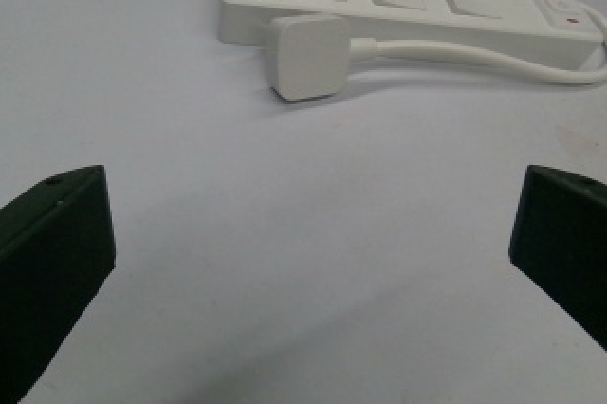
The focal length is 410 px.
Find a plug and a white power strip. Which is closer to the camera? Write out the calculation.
Plug: at (308, 38), depth ≈ 17.7 cm
White power strip: at (484, 0), depth ≈ 22.8 cm
Depths: 17.7 < 22.8
Closer to the camera: plug
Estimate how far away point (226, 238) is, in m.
0.152
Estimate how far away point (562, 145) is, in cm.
20.2
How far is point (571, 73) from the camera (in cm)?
22.6
